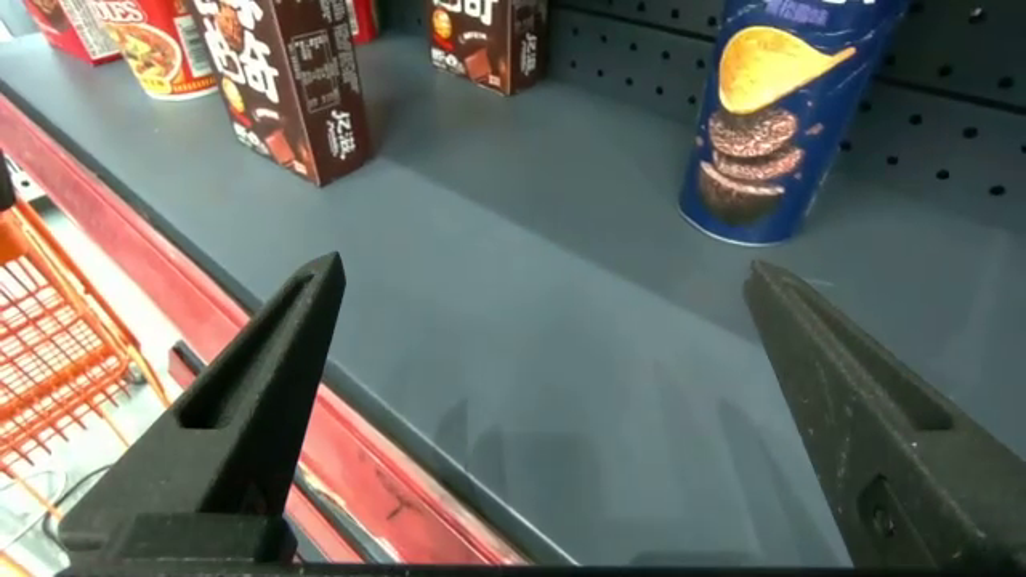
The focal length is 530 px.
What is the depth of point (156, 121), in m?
0.394
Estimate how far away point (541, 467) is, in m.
0.203
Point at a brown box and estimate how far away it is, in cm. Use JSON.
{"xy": [489, 32], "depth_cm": 40.0}
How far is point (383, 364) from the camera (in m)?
0.237
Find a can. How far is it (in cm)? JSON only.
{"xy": [799, 47], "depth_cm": 23.4}
